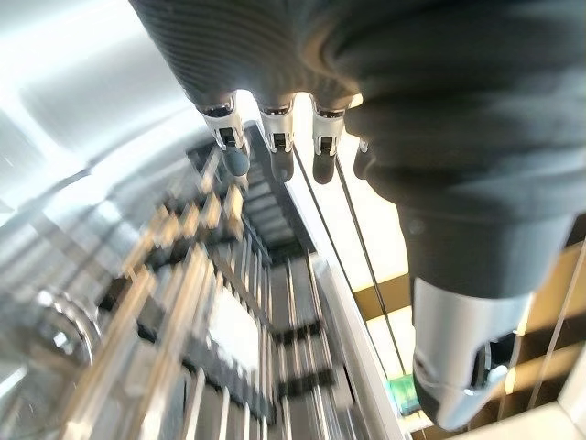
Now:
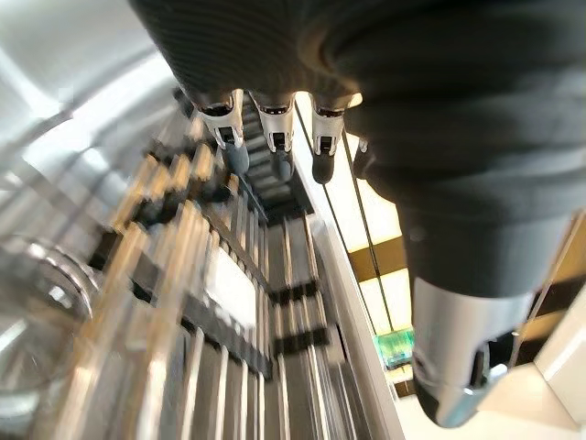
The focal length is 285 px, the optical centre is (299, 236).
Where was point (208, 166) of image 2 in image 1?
[216, 214]
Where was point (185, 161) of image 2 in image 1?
[195, 211]
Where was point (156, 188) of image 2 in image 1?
[166, 235]
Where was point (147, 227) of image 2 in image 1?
[156, 270]
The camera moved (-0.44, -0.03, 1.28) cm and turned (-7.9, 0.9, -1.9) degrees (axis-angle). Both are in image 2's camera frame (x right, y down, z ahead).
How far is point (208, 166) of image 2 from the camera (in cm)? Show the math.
Match in image 1: (216, 214)
Lens distortion: small
With the camera's turn undone = (216, 214) rotated by (7.9, -0.9, 1.9) degrees = (211, 171)
Shift in y = 171 - 166 = 5 px, too small to triangulate
Estimated depth ~ 16.2 cm
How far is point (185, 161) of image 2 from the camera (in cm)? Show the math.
Match in image 1: (195, 211)
Lens distortion: small
With the camera's turn undone = (195, 211) rotated by (7.9, -0.9, 1.9) degrees = (189, 167)
Shift in y = 167 - 161 = 6 px, too small to triangulate
Estimated depth ~ 18.1 cm
